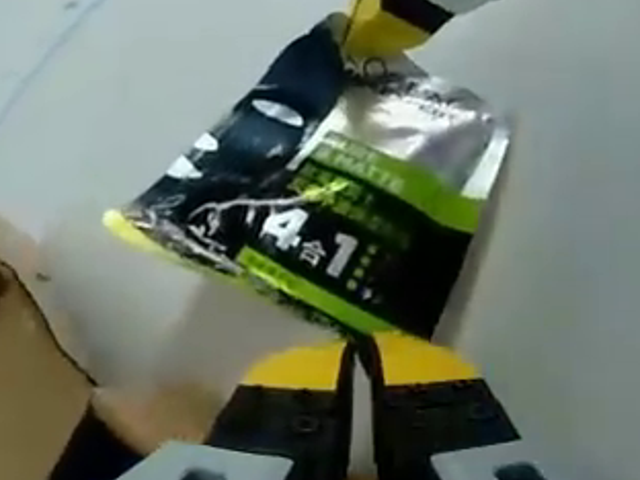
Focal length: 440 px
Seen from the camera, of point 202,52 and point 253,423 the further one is point 202,52.
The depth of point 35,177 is 24cm.
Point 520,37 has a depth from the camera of 22cm.
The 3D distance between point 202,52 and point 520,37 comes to 20cm.
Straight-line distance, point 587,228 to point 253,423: 17cm.
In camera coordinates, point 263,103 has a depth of 19cm.
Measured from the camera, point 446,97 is 19cm away.
